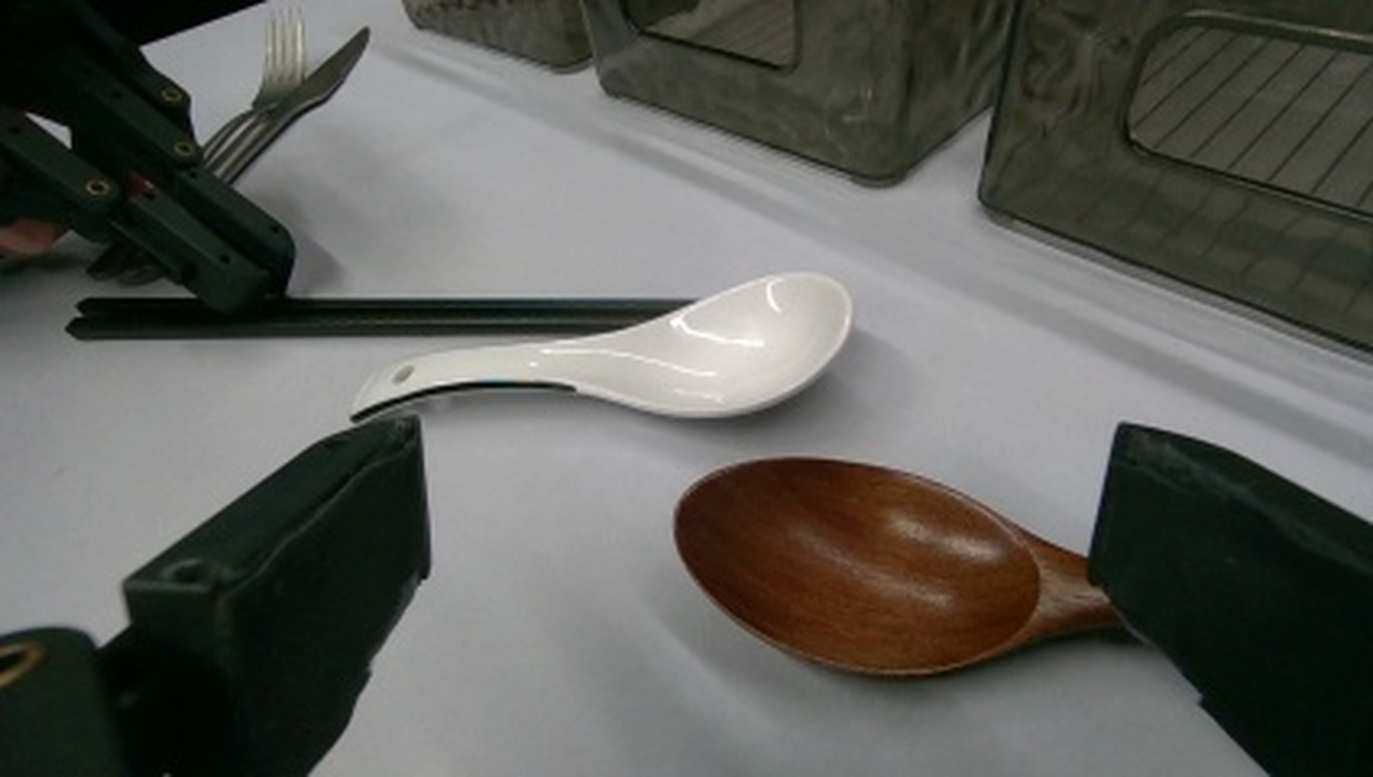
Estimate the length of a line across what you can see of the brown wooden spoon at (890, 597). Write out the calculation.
Actual size ≈ 3.7 cm
Edges: (875, 674), (914, 477)
Size in pixels = √((914 − 875)² + (674 − 477)²) = 201 px
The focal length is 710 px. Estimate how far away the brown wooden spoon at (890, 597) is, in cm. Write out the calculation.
Distance from the camera = focal length × actual size / size in pixels = 710 × 3.7 / 201 = 13.1 cm
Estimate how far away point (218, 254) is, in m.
0.212
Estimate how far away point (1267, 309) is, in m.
0.163
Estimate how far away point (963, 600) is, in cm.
12.2
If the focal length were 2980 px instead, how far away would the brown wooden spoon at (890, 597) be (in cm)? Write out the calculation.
Distance from the camera = focal length × actual size / size in pixels = 2980 × 3.7 / 201 = 54.9 cm
